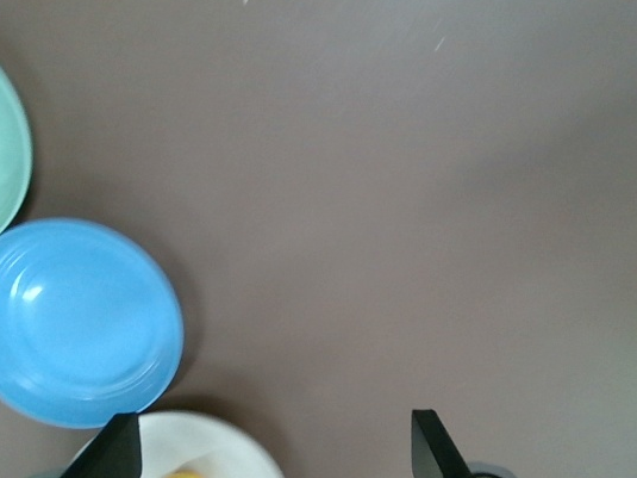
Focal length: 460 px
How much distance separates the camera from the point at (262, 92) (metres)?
0.384
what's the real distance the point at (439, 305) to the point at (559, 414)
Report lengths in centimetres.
17.1
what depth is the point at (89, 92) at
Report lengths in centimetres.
38.1
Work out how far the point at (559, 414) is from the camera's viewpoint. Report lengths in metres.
0.455
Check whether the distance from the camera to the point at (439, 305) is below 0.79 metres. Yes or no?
yes
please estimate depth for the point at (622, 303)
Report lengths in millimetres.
431
